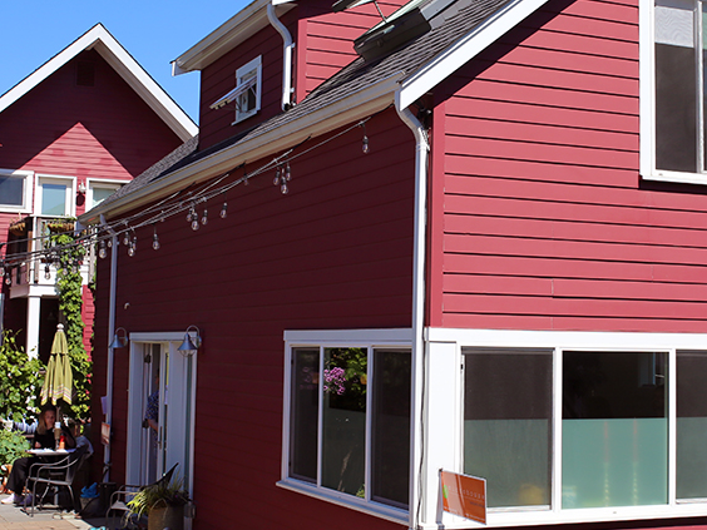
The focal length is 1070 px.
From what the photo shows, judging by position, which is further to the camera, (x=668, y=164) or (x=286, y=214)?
(x=286, y=214)

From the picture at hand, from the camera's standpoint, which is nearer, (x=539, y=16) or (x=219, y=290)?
(x=539, y=16)

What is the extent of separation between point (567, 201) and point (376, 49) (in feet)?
9.94

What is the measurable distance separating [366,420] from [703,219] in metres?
3.08

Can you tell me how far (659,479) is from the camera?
313 inches

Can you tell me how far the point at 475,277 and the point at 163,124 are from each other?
18.1 meters

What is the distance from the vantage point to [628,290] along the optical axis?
7.97m

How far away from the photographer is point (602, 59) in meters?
8.10

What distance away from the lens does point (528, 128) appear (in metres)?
7.84

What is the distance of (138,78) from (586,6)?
16.9 m

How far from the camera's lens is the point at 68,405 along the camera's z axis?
19.2 m

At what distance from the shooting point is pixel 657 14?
8.34 meters

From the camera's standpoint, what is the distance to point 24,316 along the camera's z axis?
2347cm

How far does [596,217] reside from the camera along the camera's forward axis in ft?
26.1

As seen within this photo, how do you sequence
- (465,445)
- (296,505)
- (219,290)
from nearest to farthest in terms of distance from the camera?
(465,445), (296,505), (219,290)

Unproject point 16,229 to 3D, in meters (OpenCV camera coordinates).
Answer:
(-6.76, -0.71, 21.94)

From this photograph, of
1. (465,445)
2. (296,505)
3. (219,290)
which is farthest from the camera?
(219,290)

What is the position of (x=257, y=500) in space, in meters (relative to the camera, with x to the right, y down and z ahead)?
(-0.91, 2.25, 10.32)

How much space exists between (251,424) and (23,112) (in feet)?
49.8

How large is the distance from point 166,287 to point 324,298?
15.8 ft

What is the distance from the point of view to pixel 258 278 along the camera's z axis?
10.5 metres

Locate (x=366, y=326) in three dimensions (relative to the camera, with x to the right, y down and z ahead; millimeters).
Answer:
(104, 477, 8343)
